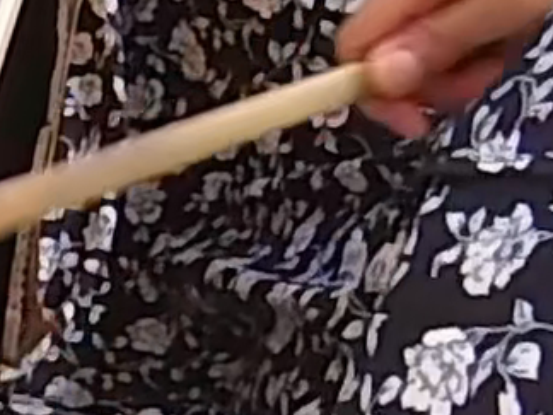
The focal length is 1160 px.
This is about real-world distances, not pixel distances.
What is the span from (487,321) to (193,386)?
15.29 inches

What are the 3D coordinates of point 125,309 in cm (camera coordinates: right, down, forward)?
(-9.6, 6.5, 73.3)

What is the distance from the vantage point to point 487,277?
0.331m

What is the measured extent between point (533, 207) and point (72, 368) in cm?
42.4

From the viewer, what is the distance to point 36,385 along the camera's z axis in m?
0.667

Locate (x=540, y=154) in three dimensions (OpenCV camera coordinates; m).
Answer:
(0.075, -0.015, 0.340)

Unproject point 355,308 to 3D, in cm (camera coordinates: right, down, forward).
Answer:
(3.1, 3.9, 46.3)

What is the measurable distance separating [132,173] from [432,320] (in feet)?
0.376

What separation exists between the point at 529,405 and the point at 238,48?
0.450 m

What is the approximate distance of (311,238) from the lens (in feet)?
1.920

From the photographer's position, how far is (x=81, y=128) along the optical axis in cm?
68.4

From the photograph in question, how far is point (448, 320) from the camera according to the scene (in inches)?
12.96

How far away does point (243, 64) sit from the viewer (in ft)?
2.344

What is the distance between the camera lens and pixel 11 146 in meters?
0.526

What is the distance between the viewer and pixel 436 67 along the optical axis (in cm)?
43.9

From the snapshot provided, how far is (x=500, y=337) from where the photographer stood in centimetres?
31.2
